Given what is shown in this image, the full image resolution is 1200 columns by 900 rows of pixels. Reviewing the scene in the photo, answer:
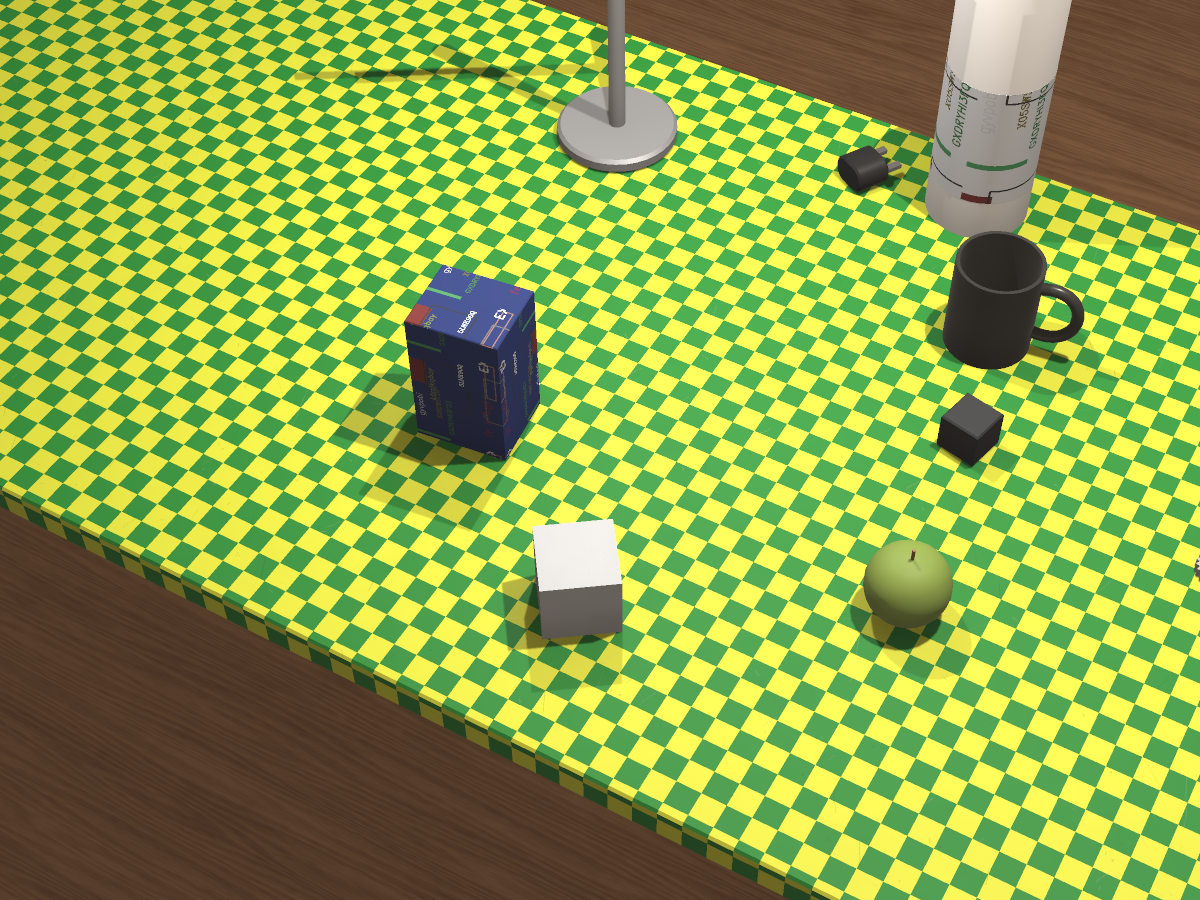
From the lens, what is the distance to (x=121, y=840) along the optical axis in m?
2.085

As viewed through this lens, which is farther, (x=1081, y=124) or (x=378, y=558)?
(x=1081, y=124)

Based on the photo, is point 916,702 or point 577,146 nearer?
point 916,702

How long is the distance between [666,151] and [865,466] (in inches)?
15.26

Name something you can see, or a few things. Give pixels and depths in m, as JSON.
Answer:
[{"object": "mug", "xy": [1001, 316], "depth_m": 1.498}, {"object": "box", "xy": [473, 361], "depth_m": 1.414}]

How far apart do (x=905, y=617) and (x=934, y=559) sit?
4.6cm

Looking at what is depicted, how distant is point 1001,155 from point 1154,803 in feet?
1.820

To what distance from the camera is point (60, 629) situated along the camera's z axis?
2.267 metres

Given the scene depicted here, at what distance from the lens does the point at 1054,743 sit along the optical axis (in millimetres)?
1319

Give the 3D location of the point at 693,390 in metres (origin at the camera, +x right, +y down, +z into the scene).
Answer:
(0.074, -0.047, 1.533)

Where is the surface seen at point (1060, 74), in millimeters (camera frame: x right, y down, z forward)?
(692, -565, 2903)

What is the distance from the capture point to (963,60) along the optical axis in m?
1.522

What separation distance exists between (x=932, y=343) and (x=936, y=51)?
4.903 ft

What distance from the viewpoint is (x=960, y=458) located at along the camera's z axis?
148.1 centimetres

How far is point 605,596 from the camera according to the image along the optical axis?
53.10 inches

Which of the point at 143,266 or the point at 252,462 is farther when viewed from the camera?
the point at 143,266

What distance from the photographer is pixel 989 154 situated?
1571 millimetres

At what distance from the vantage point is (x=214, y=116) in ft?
5.769
